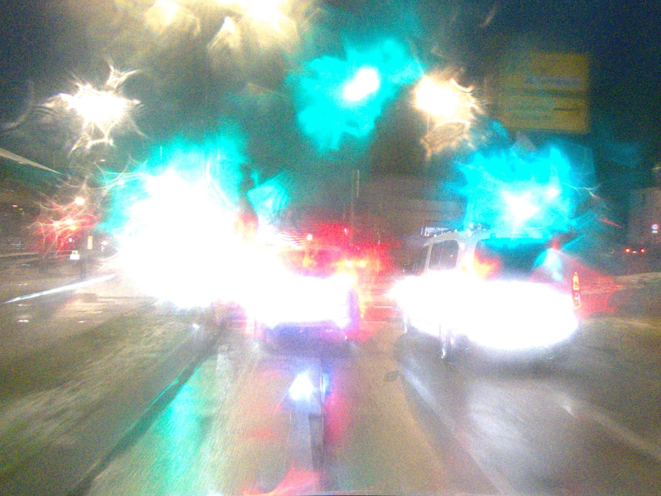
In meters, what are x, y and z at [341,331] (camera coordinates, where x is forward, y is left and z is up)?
(10.20, -0.17, -1.22)

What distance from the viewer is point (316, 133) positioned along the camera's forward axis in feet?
194

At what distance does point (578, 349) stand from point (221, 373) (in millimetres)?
4476

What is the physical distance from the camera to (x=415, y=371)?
28.0ft

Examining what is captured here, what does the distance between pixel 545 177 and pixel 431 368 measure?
23.8m

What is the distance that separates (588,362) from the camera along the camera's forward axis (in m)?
8.33

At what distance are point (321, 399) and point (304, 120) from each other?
167 ft

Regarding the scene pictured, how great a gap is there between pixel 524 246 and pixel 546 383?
163 centimetres

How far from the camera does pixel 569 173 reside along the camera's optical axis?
29.9 meters

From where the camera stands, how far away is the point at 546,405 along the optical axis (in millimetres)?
8087

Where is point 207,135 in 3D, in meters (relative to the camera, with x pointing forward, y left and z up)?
(18.81, 3.46, 3.00)

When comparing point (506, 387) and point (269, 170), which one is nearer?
point (506, 387)

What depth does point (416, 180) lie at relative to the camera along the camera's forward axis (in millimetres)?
62416

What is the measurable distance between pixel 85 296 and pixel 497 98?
4189 centimetres

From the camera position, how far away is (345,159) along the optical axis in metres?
57.5

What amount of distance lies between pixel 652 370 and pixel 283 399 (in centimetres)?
516

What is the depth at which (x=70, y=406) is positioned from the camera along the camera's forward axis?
19.1 ft

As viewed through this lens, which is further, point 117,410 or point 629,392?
point 629,392

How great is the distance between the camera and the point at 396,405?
691 centimetres

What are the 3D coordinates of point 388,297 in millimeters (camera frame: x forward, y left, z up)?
(10324, -901, -732)

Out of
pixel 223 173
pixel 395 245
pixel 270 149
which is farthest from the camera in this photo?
pixel 270 149

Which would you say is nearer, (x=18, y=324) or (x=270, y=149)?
(x=18, y=324)

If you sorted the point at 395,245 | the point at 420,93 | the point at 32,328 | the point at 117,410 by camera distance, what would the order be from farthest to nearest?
the point at 395,245 > the point at 420,93 > the point at 32,328 > the point at 117,410
